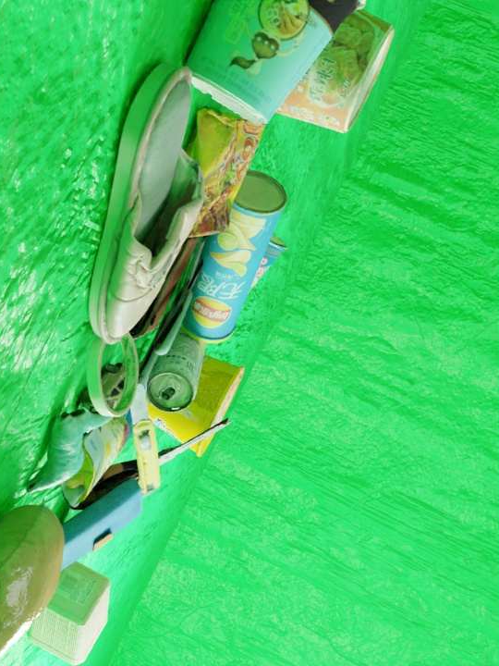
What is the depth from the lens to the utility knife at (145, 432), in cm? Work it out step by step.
Edge pixels: (137, 384), (152, 492)
Actual span across the line of sight ≈ 12.6 cm
Span in the image = √((152 - 137)² + (492 - 384)²) = 109 px
Focal length ≈ 850 px
Depth = focal length · actual span / span in the image = 850 · 12.6 / 109 = 98.3 cm
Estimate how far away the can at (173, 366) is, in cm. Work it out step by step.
Edge pixels: (194, 337), (161, 410)
Actual span across the line of sight ≈ 9.5 cm
Span in the image = √((194 - 161)² + (410 - 337)²) = 80 px
Depth = focal length · actual span / span in the image = 850 · 9.5 / 80 = 100.9 cm
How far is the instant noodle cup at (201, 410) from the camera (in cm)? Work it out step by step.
Edge pixels: (224, 361), (177, 441)
Actual span across the line of sight ≈ 12.6 cm
Span in the image = √((224 - 177)² + (441 - 361)²) = 93 px
Depth = focal length · actual span / span in the image = 850 · 12.6 / 93 = 115.2 cm
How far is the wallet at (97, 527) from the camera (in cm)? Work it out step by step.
Edge pixels: (135, 478), (62, 569)
Actual span across the line of sight ≈ 14.2 cm
Span in the image = √((135 - 62)² + (569 - 478)²) = 117 px
Depth = focal length · actual span / span in the image = 850 · 14.2 / 117 = 103.2 cm
